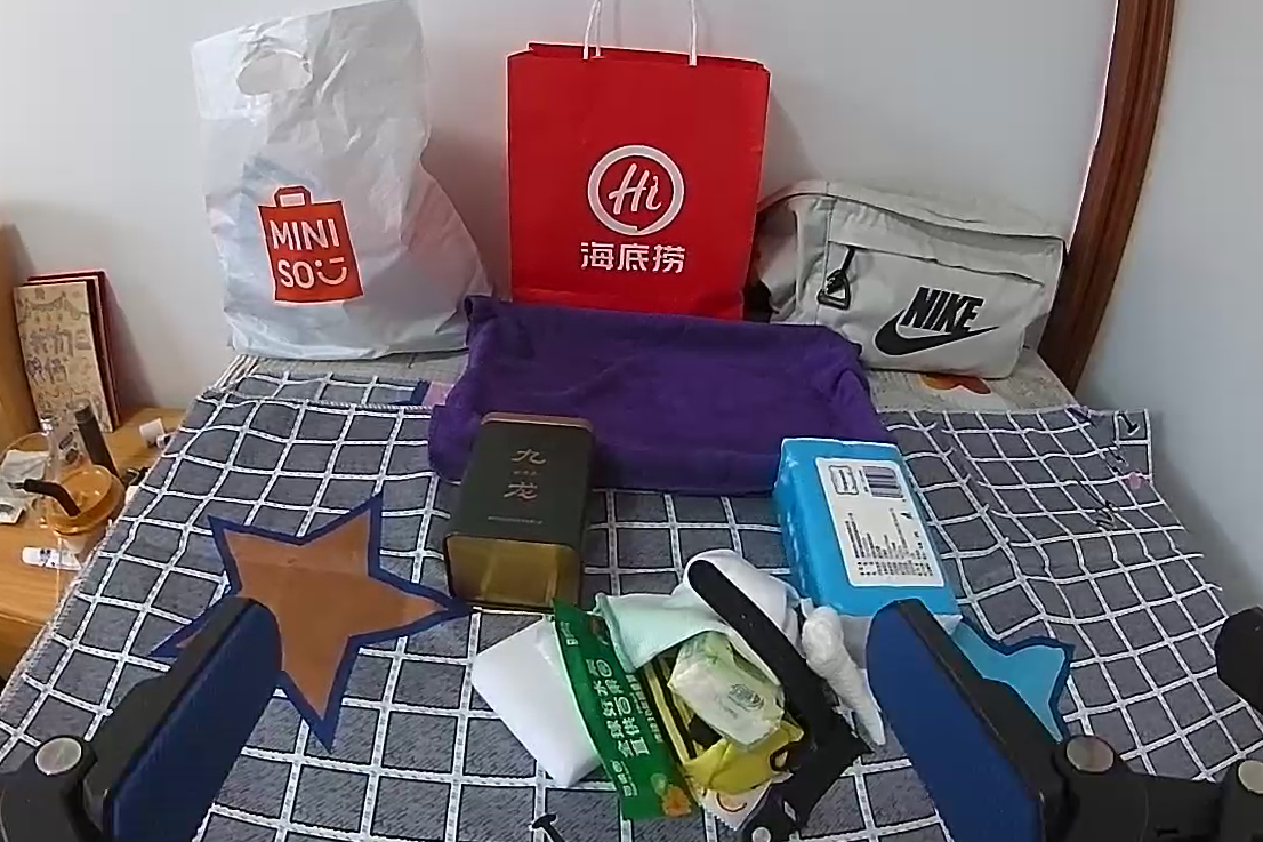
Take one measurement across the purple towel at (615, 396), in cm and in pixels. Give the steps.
Real size ≈ 34.9 cm
Edge pixels: (453, 387), (874, 412)
Apparent size = √((874 − 453)² + (412 − 387)²) = 422 px
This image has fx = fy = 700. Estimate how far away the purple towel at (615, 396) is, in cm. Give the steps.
Depth = focal length × real size / apparent size = 700 × 34.9 / 422 = 57.9 cm
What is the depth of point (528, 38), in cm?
63.5
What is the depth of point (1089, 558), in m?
0.444
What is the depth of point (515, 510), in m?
0.402
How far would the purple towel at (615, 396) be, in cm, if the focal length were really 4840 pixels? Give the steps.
Depth = focal length × real size / apparent size = 4840 × 34.9 / 422 = 400.3 cm
